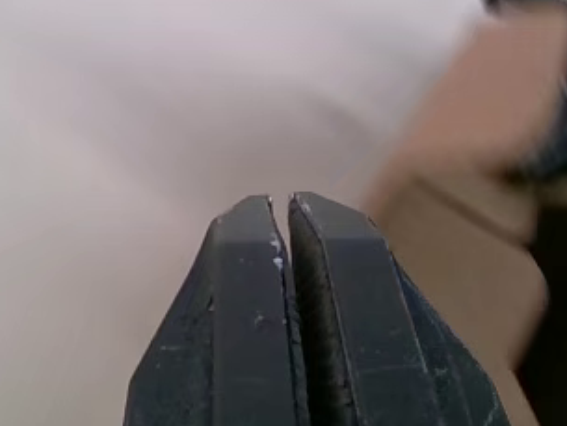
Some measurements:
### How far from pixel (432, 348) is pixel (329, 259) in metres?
0.013 m.

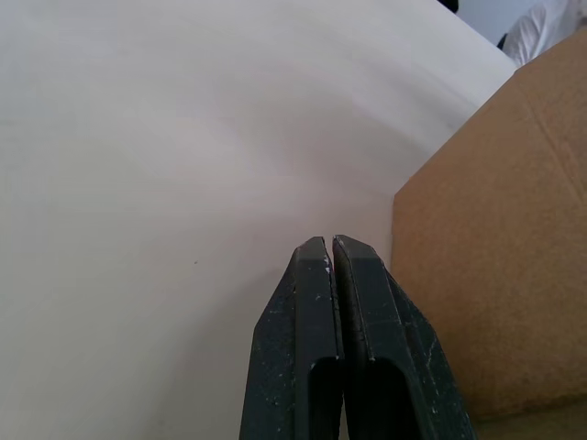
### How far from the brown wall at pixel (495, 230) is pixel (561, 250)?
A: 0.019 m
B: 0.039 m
A

